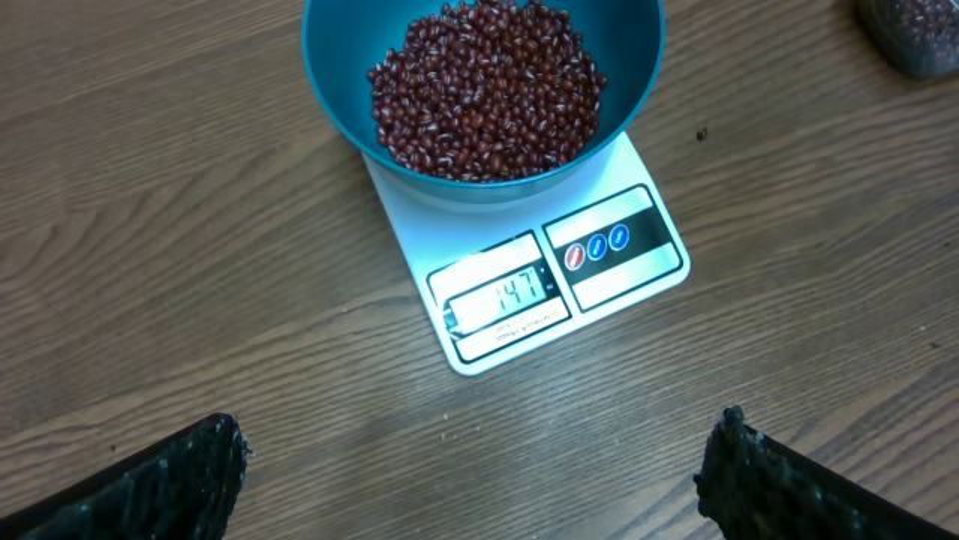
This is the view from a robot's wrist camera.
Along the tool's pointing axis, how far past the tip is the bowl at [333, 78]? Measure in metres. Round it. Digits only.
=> 0.18
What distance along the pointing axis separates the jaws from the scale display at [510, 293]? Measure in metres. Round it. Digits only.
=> 0.17
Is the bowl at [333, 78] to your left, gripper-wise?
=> yep
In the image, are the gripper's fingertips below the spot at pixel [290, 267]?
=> yep
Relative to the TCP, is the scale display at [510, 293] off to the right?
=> yep
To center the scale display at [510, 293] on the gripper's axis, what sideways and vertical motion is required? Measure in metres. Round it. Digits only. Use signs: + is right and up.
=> 0.02, -0.06
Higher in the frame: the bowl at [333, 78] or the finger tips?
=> the bowl at [333, 78]
